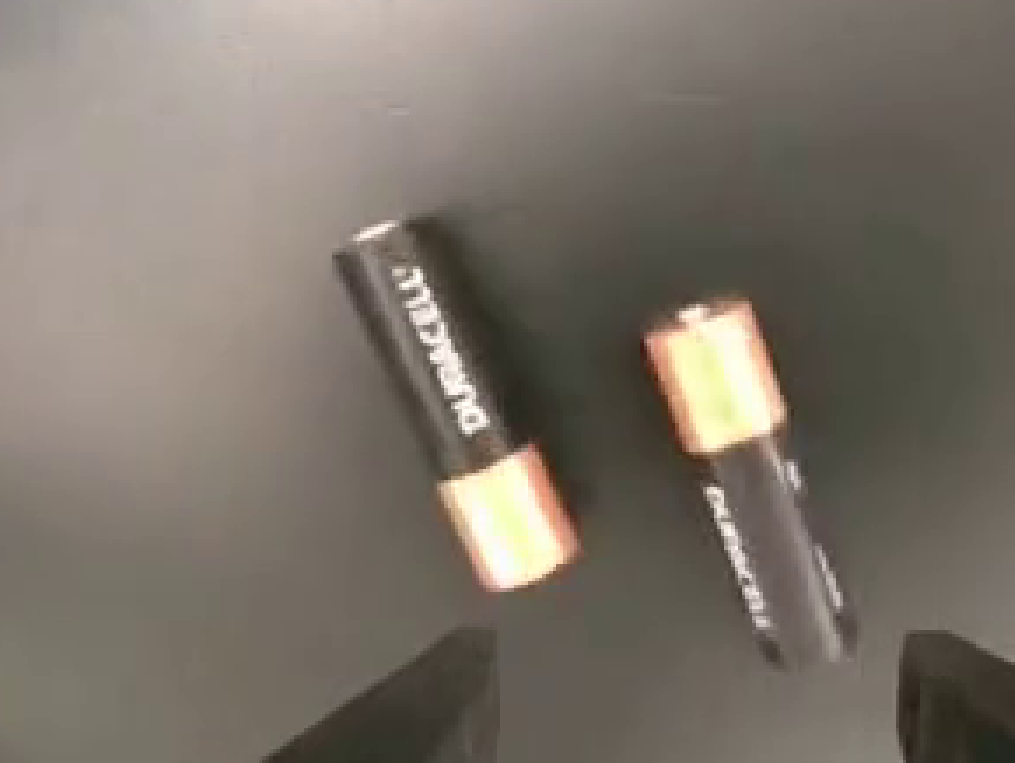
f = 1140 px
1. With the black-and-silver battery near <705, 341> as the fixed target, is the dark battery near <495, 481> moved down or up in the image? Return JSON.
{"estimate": "up"}
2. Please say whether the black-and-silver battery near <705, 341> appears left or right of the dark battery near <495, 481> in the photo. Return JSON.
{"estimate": "right"}
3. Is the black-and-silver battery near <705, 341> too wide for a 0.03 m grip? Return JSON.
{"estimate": false}
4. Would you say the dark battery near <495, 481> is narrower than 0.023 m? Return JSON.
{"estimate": true}
